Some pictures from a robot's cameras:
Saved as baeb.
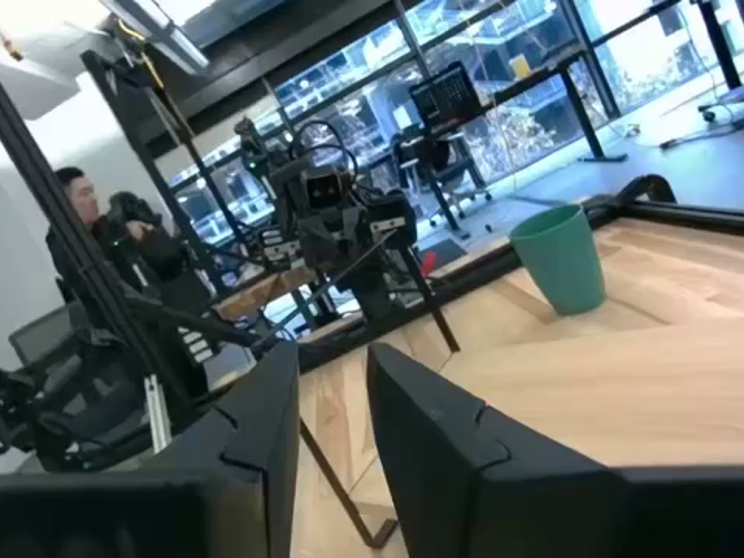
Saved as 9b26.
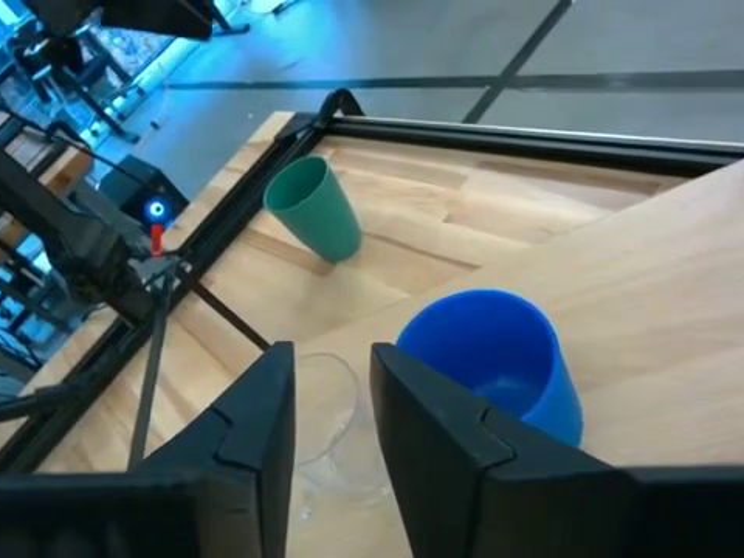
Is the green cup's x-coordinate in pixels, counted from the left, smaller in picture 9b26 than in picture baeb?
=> Yes.
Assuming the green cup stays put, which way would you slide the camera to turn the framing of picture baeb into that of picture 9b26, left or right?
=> Right.
